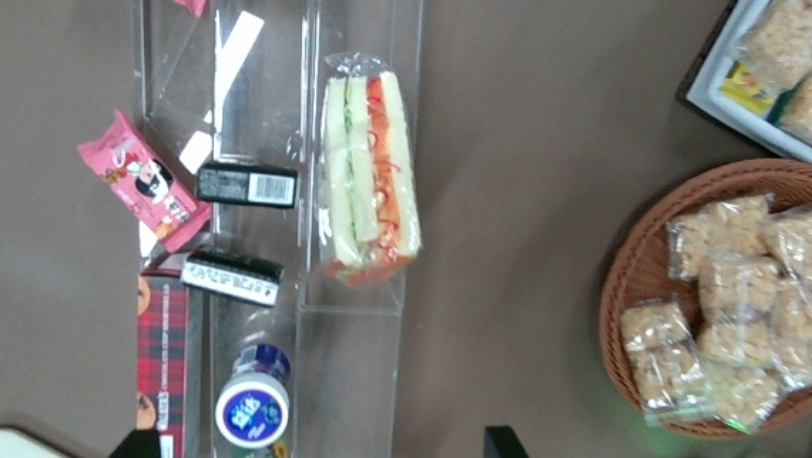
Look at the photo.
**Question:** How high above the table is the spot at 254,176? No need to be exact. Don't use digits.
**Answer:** Fourteen centimetres

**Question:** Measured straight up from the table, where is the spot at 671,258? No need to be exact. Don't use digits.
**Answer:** Three centimetres

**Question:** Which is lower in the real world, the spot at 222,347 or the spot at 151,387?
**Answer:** The spot at 222,347

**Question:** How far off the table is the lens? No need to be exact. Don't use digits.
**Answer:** Fifty-five centimetres

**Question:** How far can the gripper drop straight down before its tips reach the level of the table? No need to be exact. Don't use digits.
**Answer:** Forty-one centimetres

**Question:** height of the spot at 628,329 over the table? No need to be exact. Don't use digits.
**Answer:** Four centimetres

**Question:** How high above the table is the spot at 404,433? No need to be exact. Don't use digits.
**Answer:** Zero centimetres

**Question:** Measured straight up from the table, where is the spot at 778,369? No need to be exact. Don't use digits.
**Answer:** Seven centimetres

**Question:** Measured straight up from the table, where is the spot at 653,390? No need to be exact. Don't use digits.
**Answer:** Seven centimetres

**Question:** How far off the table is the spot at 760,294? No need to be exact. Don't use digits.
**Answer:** Seven centimetres

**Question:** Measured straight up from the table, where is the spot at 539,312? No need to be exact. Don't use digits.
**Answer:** Zero centimetres

